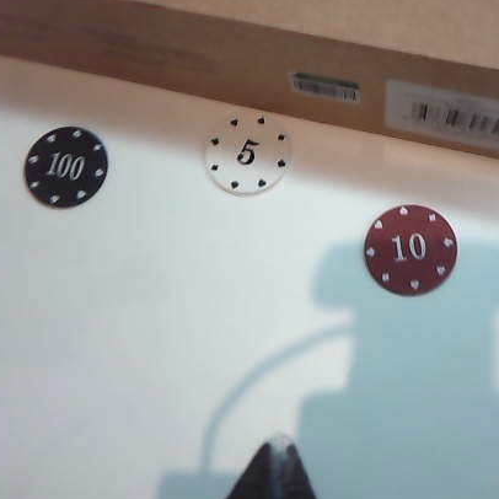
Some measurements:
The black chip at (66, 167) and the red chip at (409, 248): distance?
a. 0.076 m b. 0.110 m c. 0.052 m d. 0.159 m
d.
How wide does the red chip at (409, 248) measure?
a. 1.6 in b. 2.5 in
a.
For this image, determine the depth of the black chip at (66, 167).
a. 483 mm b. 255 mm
b.
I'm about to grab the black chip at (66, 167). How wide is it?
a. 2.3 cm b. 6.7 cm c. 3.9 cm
c.
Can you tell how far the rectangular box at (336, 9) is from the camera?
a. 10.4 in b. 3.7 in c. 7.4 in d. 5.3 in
c.
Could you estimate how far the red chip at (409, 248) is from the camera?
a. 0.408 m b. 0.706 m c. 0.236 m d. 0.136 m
c.
